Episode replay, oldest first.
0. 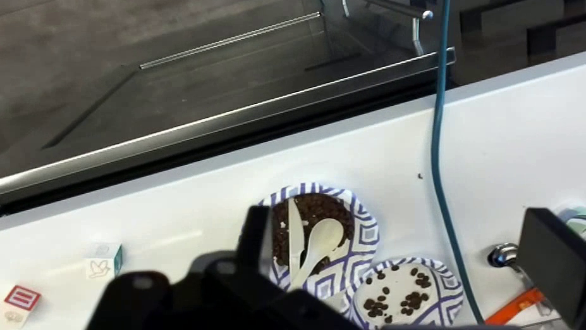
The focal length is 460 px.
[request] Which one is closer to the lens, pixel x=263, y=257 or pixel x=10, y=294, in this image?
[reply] Looks like pixel x=263, y=257.
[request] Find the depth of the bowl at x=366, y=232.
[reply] Roughly 0.505 m from the viewpoint.
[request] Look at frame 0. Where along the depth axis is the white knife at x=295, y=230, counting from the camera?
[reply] Maybe 0.517 m.
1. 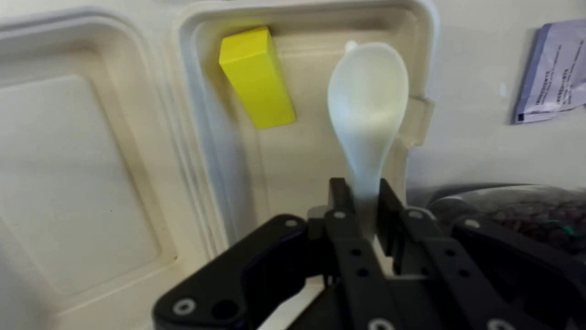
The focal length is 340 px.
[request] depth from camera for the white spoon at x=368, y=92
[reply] 0.144 m or so.
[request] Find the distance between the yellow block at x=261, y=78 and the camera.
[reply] Depth: 0.192 m.
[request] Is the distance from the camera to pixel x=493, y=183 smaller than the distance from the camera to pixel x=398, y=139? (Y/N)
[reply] N
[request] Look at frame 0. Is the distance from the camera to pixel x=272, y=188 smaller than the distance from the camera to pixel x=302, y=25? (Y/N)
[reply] Y
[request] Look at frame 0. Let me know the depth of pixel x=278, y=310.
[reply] About 0.091 m.
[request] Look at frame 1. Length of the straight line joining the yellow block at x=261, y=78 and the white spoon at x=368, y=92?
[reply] The distance is about 0.072 m.
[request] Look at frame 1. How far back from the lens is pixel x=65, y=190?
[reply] Depth: 0.234 m.
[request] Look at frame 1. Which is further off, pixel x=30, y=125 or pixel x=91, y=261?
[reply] Pixel x=91, y=261 lies farther out.
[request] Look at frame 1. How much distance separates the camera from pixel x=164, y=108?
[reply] Its depth is about 0.204 m.
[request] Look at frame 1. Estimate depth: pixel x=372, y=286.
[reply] Looks like 0.082 m.
